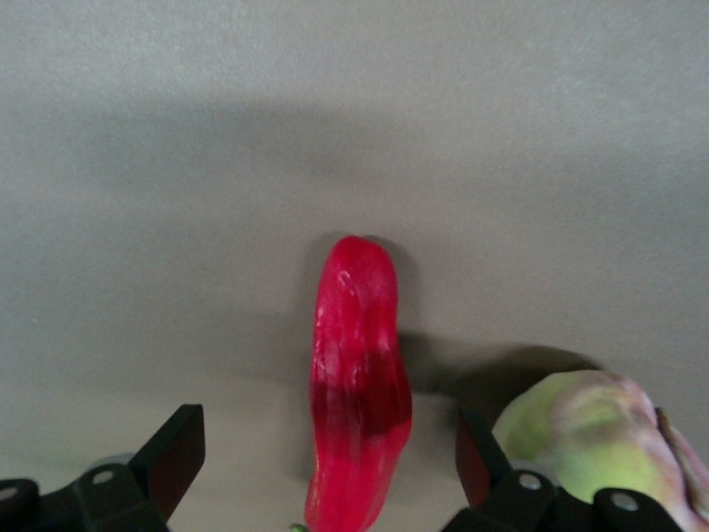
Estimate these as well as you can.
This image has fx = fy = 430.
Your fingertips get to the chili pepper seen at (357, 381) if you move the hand 1.0 cm to the right, 2.2 cm up and 0.4 cm back.
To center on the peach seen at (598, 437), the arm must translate right.
